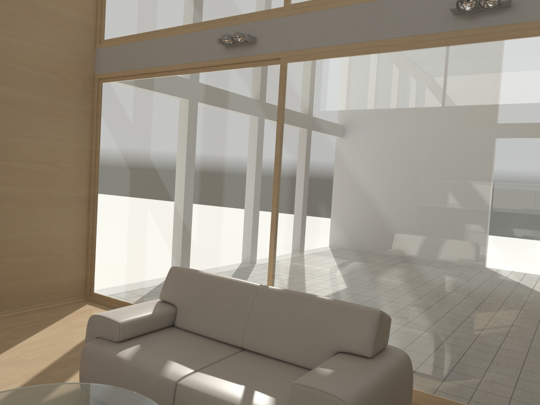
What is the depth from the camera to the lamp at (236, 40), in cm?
425.1
